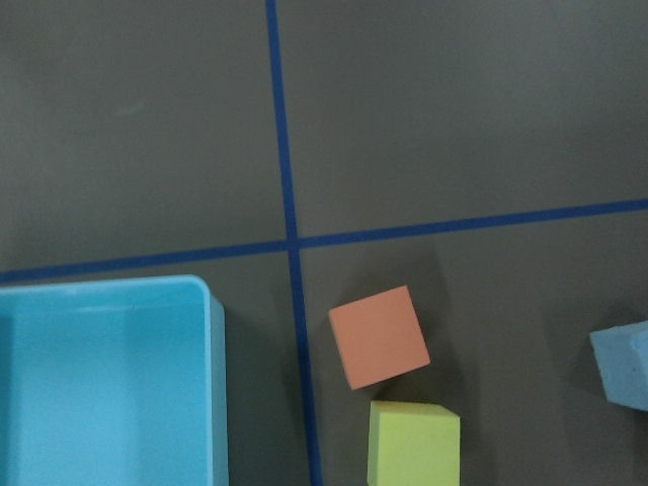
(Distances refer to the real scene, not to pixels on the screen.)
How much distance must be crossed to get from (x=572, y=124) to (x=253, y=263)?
0.33 metres

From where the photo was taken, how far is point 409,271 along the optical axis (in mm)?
423

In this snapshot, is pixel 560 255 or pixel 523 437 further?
pixel 560 255

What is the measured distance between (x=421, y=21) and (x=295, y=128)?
6.56 inches

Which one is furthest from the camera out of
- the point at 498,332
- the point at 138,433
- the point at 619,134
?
the point at 619,134

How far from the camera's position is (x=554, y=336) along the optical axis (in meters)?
0.42

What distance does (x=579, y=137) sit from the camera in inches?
17.65

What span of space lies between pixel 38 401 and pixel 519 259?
1.427ft

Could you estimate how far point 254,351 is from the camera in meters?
0.41

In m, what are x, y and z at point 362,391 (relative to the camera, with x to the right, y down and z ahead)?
(0.034, 0.126, 0.405)

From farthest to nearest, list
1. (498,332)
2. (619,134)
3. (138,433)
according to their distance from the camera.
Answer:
(619,134) > (498,332) > (138,433)

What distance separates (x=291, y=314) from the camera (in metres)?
0.41

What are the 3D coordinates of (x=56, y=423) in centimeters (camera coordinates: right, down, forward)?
(-22.3, 14.9, 39.0)

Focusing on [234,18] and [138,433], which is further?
[234,18]

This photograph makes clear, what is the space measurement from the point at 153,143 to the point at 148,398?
0.23 metres

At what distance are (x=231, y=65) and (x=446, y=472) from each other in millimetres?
397

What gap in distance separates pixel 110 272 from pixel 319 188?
20.1 cm

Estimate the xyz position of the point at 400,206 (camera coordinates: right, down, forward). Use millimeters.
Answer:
(70, -36, 433)

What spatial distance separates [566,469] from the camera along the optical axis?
0.40 metres

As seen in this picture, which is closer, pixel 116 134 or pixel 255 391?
pixel 255 391

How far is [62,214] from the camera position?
0.42m

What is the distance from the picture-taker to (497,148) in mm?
444

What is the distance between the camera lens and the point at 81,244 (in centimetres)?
42.0
